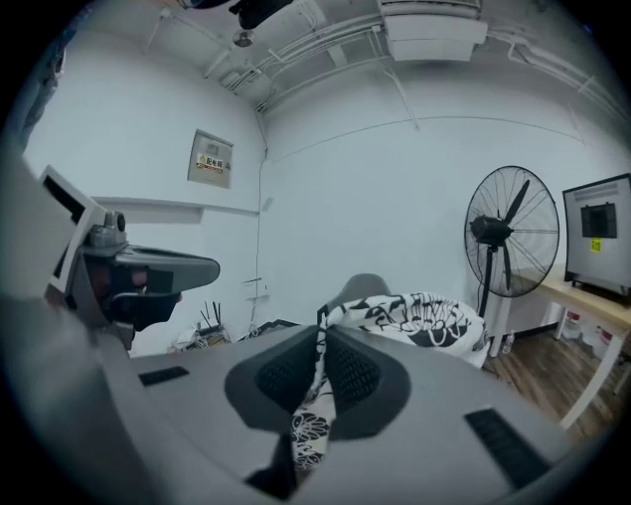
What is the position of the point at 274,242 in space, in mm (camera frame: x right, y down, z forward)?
(-519, -133, 1875)

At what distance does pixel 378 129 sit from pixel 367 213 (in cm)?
89.5

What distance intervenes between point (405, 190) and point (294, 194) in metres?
1.186

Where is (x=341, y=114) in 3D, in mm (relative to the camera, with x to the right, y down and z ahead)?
(285, -1576, 1343)

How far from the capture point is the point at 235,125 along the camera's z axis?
1.421m

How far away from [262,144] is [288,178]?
29.53 inches

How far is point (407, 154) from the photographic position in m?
1.098

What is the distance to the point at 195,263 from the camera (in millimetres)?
121

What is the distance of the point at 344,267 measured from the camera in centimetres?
147.2

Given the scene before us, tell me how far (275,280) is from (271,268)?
16.5cm

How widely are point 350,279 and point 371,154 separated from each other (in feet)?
3.950

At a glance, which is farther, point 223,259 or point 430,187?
point 223,259

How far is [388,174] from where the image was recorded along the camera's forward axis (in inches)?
47.50

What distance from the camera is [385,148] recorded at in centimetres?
118.8

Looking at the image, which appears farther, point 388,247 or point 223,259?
point 223,259

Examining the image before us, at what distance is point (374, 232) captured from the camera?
1.314m

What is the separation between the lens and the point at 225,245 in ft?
4.801

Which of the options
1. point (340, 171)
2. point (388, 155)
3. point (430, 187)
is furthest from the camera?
point (340, 171)

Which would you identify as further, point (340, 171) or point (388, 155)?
point (340, 171)

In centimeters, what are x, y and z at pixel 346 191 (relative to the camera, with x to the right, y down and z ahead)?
(30.3, -60.6, 140.7)

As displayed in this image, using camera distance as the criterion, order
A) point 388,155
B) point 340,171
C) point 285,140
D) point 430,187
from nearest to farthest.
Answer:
point 430,187
point 388,155
point 340,171
point 285,140

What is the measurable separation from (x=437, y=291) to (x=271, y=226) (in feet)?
6.386

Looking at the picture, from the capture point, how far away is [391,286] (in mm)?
1270
